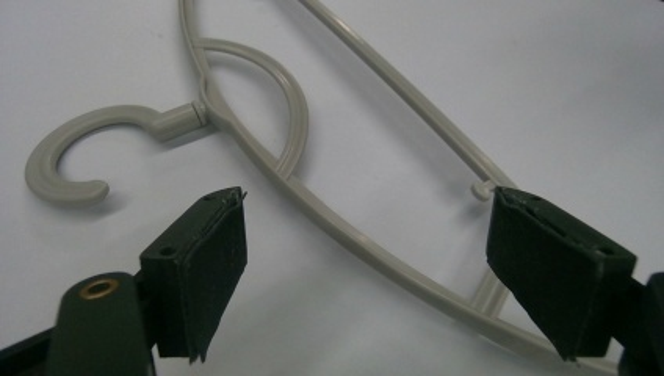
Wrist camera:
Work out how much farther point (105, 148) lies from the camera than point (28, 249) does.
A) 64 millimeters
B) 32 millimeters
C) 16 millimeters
B)
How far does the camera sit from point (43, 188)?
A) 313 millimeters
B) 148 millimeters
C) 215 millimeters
B)
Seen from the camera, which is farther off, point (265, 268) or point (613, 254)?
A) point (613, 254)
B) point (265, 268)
B)
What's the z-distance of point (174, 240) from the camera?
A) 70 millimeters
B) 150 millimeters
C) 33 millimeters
A)
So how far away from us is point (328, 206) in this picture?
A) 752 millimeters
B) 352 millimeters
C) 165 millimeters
C)
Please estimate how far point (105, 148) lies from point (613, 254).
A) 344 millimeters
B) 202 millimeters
B)
